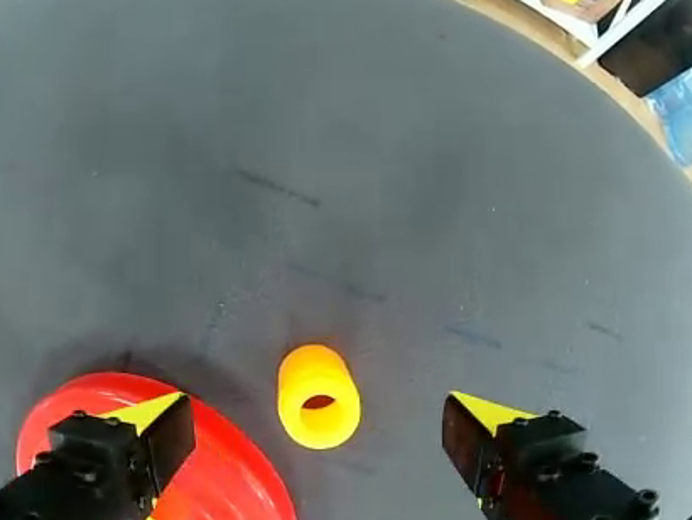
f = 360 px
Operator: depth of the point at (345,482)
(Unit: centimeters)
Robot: 15.5 centimeters.
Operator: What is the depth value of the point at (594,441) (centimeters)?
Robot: 17.4 centimeters.
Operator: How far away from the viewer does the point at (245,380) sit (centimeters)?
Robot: 15.5 centimeters.
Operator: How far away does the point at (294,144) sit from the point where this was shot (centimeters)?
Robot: 16.9 centimeters.
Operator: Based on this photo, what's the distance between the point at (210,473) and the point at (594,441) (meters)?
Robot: 0.235 meters.
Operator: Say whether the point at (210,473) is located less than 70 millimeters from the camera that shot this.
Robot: No.
